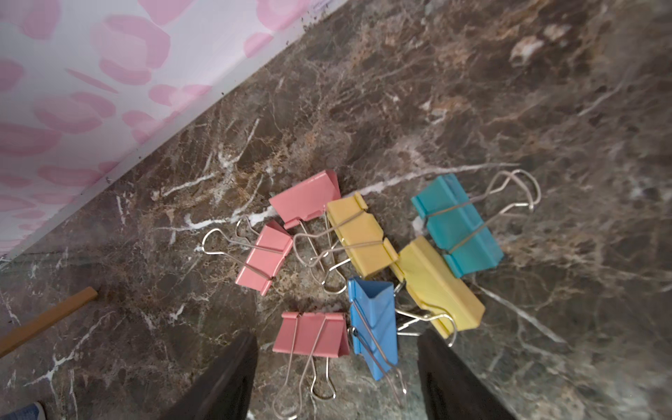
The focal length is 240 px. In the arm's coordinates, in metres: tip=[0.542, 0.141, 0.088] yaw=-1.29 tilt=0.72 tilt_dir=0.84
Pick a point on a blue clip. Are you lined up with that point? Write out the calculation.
Blue clip: at (373, 328)
Going straight down, the gripper lands at: (365, 316)
Offset right in the image ≈ 0.004 m
Offset up in the image ≈ -0.006 m
Image right, in the arm's axes = (cos(yaw), sin(yaw)) = (cos(-1.29), sin(-1.29)) = (0.277, -0.961)
Image up, in the arm's axes = (-sin(yaw), cos(yaw)) = (0.961, 0.277)
Move = offset right × image right + offset up × image up = 0.004 × (0.277, -0.961) + (-0.006) × (0.961, 0.277) = (-0.005, -0.006) m
Goal = tip + move = (0.542, 0.141) + (-0.005, -0.006) = (0.537, 0.135) m
Length of the move = √((-0.005)² + (-0.006)²) = 0.008 m
Lined up (within 0.02 m)? 0.008 < 0.02, so yes
